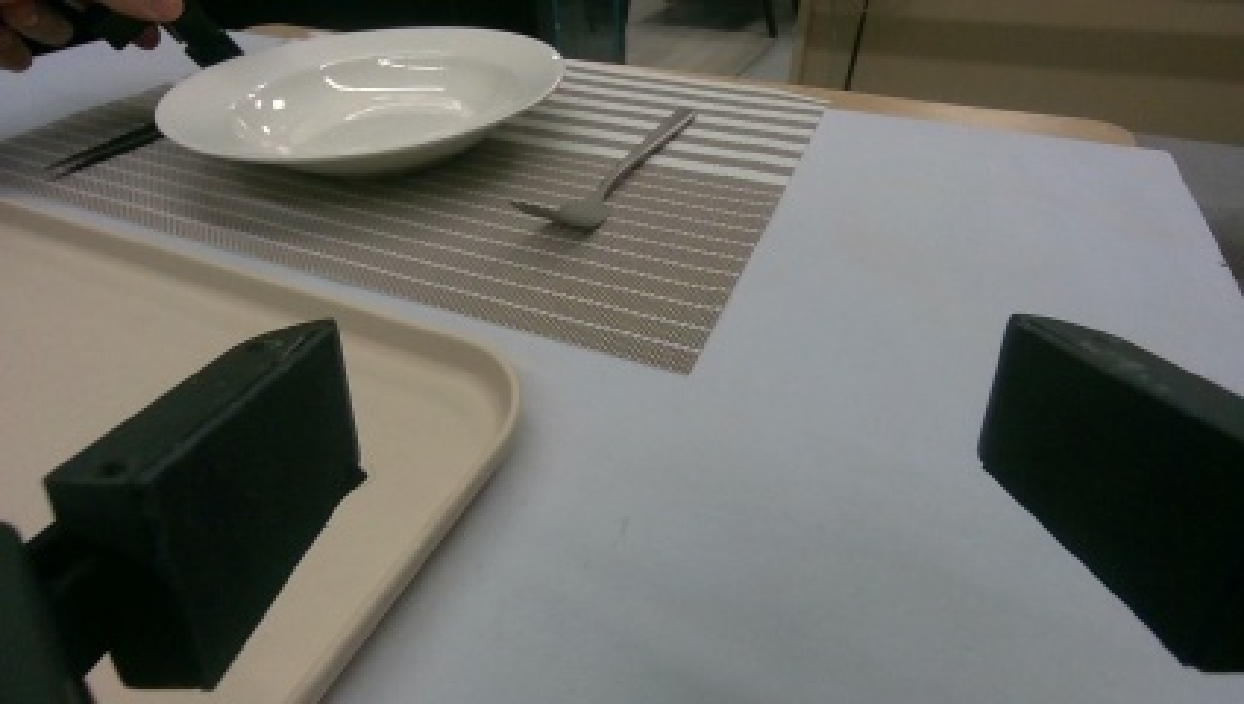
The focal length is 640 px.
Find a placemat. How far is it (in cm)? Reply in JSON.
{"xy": [421, 236], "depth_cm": 29.1}
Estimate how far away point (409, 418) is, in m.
0.20
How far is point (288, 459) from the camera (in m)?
0.07
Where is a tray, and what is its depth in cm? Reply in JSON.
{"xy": [121, 312], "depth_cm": 24.5}
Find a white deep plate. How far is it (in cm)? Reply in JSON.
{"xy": [359, 104], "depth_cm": 39.9}
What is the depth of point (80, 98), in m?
0.44
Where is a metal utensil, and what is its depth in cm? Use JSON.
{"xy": [582, 212], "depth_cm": 30.3}
